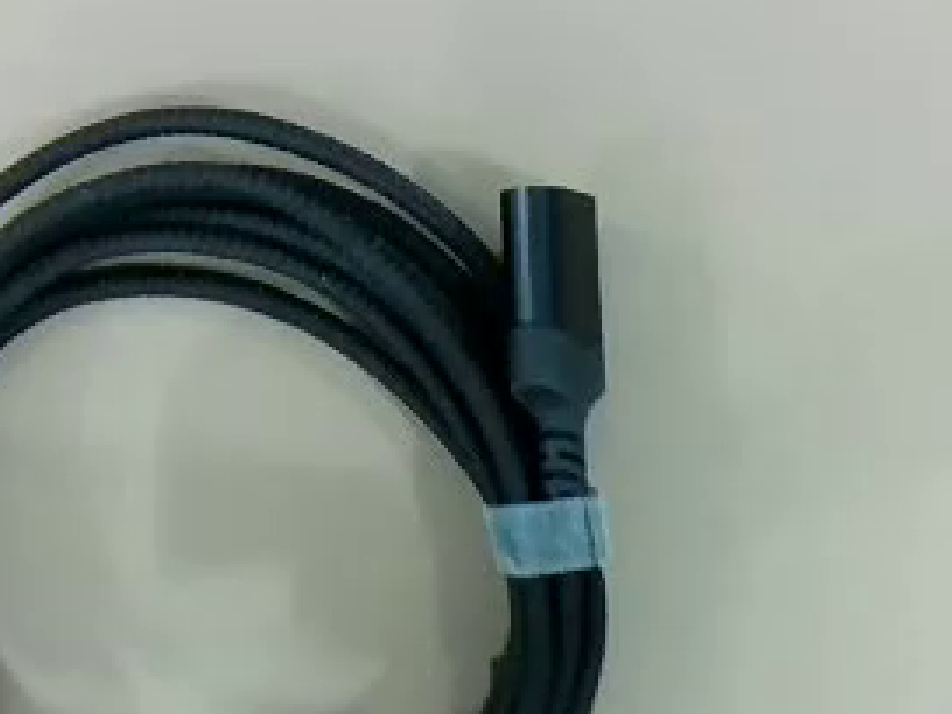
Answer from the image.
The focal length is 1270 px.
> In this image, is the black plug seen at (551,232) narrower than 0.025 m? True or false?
true
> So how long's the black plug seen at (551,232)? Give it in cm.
4.5 cm
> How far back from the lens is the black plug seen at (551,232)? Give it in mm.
180 mm
